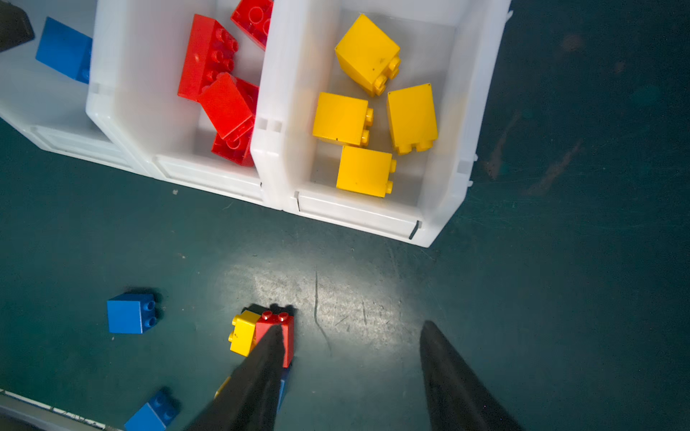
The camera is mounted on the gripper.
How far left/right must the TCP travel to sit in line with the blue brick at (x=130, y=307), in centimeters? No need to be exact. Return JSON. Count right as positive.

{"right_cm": -21}

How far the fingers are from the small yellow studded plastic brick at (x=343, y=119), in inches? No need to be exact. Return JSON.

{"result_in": 6}

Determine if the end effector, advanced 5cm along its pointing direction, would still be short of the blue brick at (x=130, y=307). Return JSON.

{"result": true}

